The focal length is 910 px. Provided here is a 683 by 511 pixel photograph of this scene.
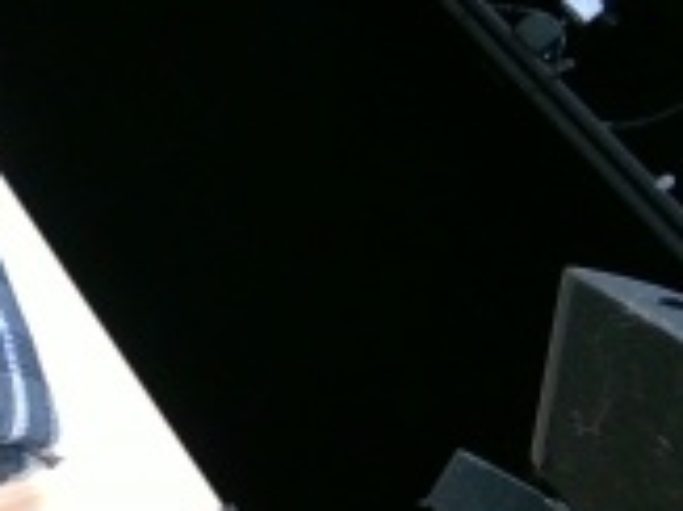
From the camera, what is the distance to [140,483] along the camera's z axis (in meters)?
0.40

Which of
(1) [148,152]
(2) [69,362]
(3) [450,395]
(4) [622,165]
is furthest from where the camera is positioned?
(1) [148,152]

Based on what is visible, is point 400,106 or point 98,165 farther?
point 98,165

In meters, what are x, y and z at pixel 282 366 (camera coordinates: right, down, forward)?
(-0.087, 0.156, 1.296)

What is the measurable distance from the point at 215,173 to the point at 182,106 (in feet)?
0.38

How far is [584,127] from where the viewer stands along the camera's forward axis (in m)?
1.14

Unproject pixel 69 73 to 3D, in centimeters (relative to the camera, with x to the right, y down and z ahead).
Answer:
(-43.2, -29.2, 139.6)

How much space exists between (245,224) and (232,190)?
5.3 centimetres

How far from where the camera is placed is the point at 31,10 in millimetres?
1420

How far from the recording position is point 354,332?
1268 mm

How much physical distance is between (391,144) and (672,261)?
0.36 meters

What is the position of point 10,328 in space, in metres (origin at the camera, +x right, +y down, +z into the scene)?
(-0.113, 0.025, 0.298)

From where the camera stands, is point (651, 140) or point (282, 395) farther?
point (282, 395)

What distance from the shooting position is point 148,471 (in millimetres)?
408

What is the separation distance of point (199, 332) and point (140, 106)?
0.35m

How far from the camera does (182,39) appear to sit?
1343 millimetres

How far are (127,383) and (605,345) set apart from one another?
38.2 cm

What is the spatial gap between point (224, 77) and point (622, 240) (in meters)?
0.57

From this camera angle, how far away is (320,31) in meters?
1.28

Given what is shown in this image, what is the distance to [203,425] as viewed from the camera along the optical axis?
1.33 meters

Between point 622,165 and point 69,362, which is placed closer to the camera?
point 69,362

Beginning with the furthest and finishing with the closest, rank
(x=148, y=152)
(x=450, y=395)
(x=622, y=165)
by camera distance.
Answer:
(x=148, y=152) > (x=450, y=395) > (x=622, y=165)

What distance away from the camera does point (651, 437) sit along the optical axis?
9.2cm
